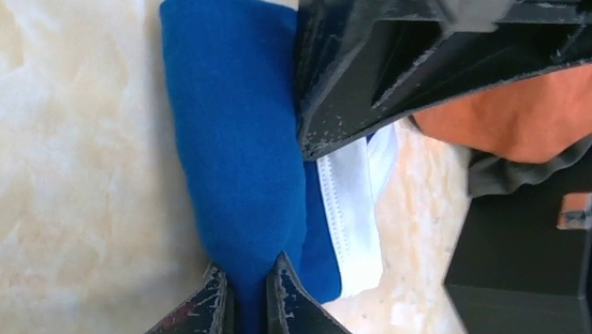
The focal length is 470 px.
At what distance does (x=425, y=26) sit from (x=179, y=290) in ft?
0.338

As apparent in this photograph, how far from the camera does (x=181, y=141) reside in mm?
129

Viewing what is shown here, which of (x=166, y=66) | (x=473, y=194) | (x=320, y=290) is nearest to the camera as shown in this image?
(x=166, y=66)

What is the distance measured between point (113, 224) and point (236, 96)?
5.0cm

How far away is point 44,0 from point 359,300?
7.05 inches

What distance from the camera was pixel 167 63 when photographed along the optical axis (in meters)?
0.133

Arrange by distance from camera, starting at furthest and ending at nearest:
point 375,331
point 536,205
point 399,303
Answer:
point 536,205, point 399,303, point 375,331

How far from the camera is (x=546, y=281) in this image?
268 millimetres

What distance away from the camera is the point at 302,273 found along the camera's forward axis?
0.526 feet

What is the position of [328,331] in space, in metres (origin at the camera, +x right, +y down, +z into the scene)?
(0.006, 0.030, 0.083)

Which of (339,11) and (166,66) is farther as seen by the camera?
(166,66)

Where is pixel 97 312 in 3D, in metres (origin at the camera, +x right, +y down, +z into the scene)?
(-0.054, 0.040, 0.121)

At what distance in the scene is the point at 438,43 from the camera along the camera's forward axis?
0.373ft

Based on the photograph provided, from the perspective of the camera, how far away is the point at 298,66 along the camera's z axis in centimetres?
14.1

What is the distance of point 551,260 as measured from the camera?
276 mm

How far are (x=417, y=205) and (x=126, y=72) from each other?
0.639 ft

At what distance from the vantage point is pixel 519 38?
5.07 inches

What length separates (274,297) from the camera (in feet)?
0.338

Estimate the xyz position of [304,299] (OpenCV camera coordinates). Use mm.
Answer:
(2, 29, 101)

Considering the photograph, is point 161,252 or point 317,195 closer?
point 161,252

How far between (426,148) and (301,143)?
157 mm

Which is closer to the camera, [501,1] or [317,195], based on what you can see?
[501,1]

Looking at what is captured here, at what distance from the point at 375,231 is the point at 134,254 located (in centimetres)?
9.1
